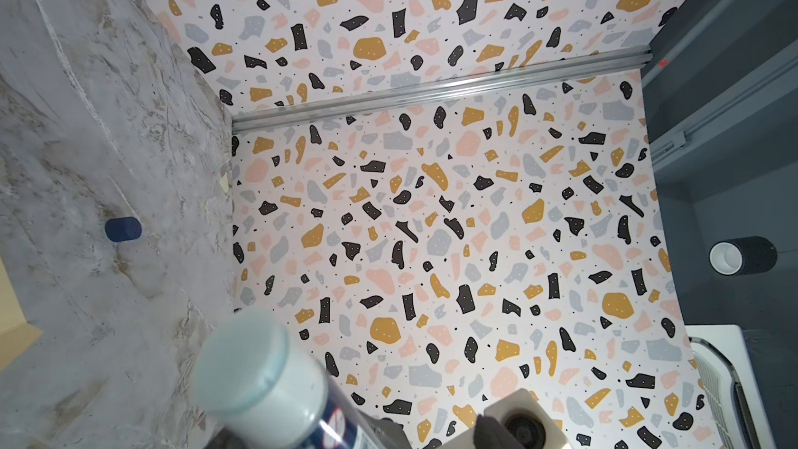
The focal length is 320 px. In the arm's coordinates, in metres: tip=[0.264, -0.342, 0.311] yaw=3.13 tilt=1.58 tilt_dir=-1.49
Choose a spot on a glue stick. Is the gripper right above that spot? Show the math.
Glue stick: pixel (309, 421)
Going straight down, the gripper lands at: (357, 443)
Gap right in the image ~ -0.022 m
Gap up in the image ~ -0.012 m, ignoring height (the point only appears above the landing spot because of the viewpoint)
Image right, in the arm's axes = (cos(yaw), sin(yaw)) = (cos(3.13), sin(3.13)) = (-1.000, 0.012)
Image up, in the arm's axes = (-sin(yaw), cos(yaw)) = (-0.012, -1.000)
Move = gap right * image right + gap up * image up = -0.022 * (-1.000, 0.012) + (-0.012) * (-0.012, -1.000) = (0.022, 0.012) m
Target = tip + move = (0.264, -0.342) + (0.022, 0.012) = (0.286, -0.330) m
Distance to move = sqrt(0.022**2 + 0.012**2) = 0.025 m
Lined up (within 0.02 m)? 0.025 >= 0.02, so no
